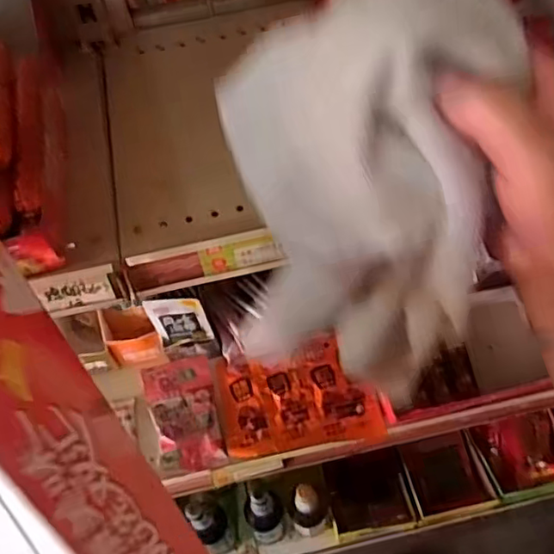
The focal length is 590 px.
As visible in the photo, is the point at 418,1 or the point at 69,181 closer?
the point at 418,1

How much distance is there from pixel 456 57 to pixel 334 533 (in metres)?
1.034

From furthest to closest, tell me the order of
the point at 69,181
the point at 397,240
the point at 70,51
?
the point at 70,51 → the point at 69,181 → the point at 397,240

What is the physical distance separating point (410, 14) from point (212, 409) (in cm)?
64.7

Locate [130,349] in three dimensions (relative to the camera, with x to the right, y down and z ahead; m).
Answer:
(-0.199, 0.098, 0.799)

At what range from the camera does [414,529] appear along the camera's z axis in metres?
1.090

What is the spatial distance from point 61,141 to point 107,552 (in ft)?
1.225

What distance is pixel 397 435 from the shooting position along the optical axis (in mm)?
730

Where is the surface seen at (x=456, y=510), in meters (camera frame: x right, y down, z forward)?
(0.331, 0.431, 1.090)

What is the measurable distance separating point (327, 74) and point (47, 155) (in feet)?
0.906

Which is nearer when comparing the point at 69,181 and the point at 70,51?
the point at 69,181

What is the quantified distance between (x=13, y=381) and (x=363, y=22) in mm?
186

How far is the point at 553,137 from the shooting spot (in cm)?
22.0

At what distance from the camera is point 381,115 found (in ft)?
0.720

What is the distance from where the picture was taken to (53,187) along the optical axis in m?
0.434

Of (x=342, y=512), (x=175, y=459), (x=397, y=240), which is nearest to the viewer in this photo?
(x=397, y=240)

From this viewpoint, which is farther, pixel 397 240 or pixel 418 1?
pixel 397 240

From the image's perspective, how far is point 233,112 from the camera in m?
0.252

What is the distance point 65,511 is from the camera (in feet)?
0.681

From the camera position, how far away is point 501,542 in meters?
1.190

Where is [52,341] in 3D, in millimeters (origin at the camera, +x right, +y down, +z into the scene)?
(-97, 27, 253)

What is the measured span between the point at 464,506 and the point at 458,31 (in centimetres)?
105.5

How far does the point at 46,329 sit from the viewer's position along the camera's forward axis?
255mm
